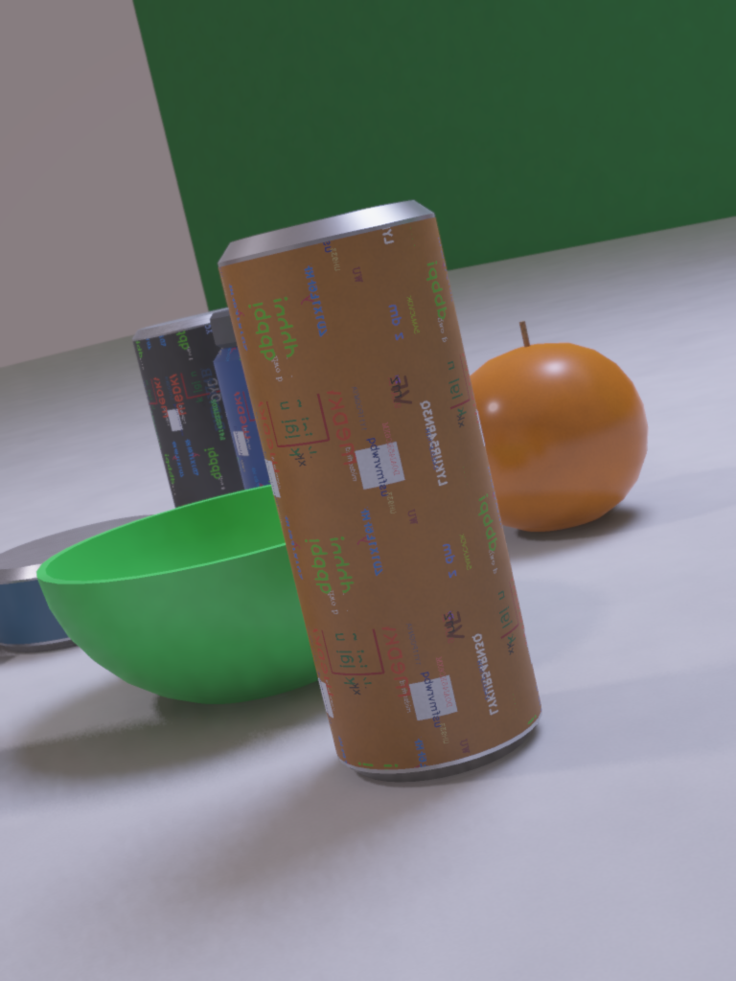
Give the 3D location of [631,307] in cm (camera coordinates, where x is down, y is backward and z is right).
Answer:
(-19.3, -155.1, 27.8)

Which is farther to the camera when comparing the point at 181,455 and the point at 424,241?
the point at 181,455

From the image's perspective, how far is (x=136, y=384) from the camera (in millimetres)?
2235

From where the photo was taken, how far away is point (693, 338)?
113.8 cm

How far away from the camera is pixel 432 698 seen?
342 millimetres

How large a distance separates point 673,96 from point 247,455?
120.62 inches

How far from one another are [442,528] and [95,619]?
131mm

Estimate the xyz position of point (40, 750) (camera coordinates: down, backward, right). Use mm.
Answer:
(79, -448, -100)

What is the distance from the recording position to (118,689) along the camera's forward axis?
498 mm

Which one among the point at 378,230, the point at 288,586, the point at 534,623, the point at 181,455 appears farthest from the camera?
the point at 181,455

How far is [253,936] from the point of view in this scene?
0.290 meters

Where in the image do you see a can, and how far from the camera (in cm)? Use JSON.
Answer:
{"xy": [383, 490], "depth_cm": 33.4}

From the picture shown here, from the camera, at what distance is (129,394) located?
6.708 feet

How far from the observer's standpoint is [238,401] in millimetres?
608

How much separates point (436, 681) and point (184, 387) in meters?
0.440

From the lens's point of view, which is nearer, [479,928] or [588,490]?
[479,928]

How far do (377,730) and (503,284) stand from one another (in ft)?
7.979

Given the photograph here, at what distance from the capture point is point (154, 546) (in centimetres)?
51.7
